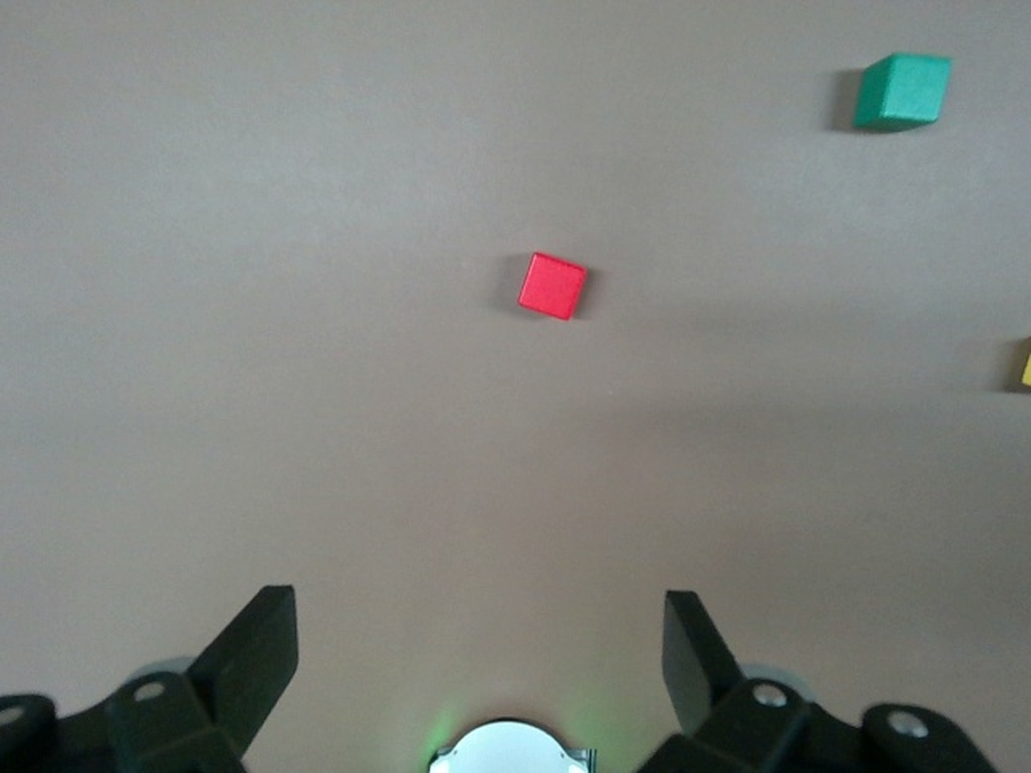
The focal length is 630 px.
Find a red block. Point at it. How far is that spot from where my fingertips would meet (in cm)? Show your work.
Where the fingertips would meet: pixel (481, 629), depth ≈ 16.4 cm
Red block: pixel (553, 282), depth ≈ 56.0 cm
Ahead = object depth − fingertip depth = 56.0 − 16.4 = 39.6 cm
Right of the fingertips ≈ 4.0 cm
Down from the fingertips ≈ -16.1 cm
Distance = √(ahead² + right² + down²) = √(39.6² + 4.0² + (-16.1)²) = 42.9 cm
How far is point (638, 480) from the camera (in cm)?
65.1
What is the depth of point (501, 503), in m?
0.663
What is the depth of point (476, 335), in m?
0.623
